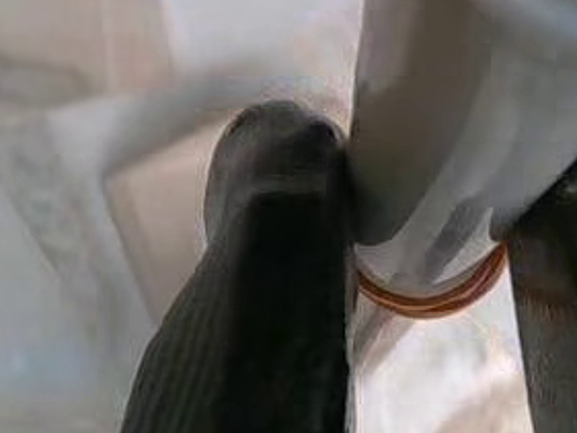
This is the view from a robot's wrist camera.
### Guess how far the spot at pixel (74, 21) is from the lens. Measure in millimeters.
773 mm

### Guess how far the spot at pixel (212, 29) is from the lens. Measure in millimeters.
817 mm

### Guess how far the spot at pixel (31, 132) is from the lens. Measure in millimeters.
746 mm

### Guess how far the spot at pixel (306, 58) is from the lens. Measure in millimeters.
848 mm

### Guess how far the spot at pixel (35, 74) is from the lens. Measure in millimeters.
754 mm

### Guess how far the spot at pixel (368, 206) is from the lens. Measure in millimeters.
85 mm

